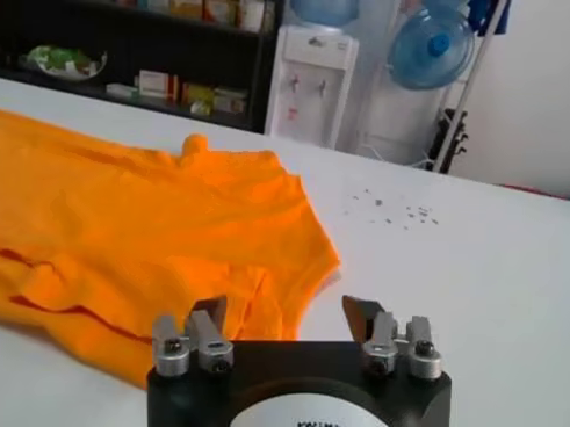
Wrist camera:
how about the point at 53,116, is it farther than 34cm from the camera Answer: yes
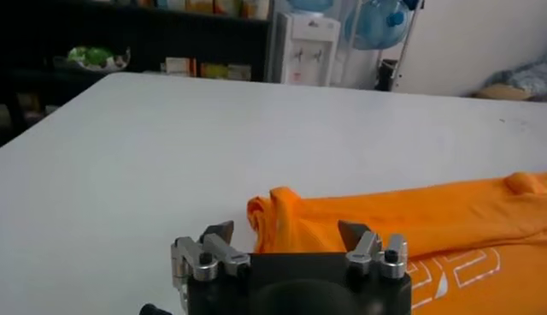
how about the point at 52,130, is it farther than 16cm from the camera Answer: yes
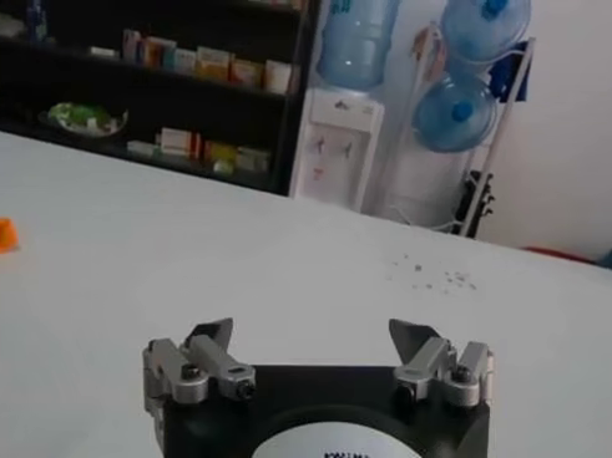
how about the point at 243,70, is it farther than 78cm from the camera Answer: yes
